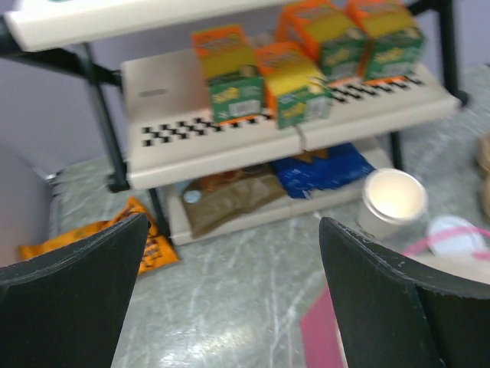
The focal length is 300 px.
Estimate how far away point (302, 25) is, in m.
0.42
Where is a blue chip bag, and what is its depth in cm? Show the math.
Location: (346, 166)
Edge pixels: (281, 182), (363, 156)
Span in pixels = sqrt((363 - 281)**2 + (182 - 156)**2) = 86 px
Physical span ~ 16.6 cm
Distance = focal length * physical span / span in pixels = 300 * 16.6 / 86 = 57.9 cm
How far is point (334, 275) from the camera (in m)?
0.12
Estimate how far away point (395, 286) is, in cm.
7.4
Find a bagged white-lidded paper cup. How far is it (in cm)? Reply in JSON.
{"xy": [393, 195], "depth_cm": 46.7}
